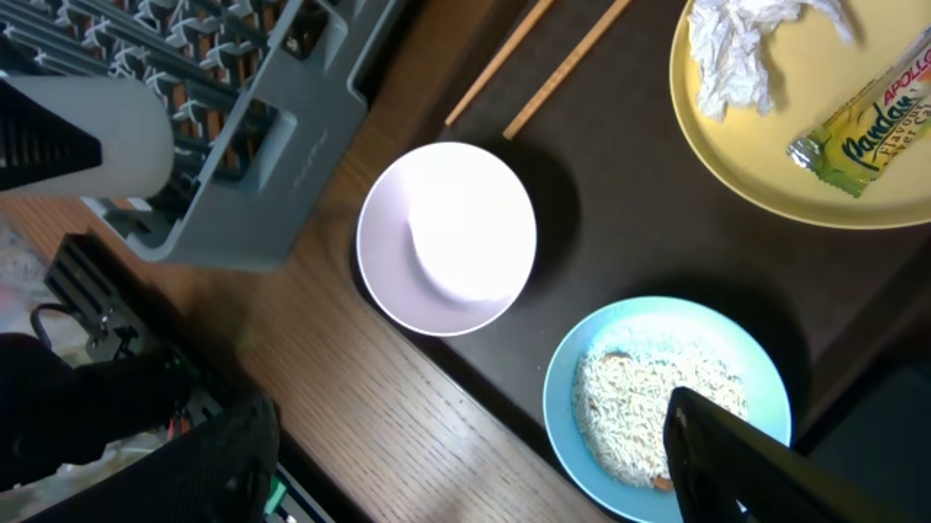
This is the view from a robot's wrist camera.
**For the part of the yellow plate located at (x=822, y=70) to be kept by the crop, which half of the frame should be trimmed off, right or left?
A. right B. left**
B

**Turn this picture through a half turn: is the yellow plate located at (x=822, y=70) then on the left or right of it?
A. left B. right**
A

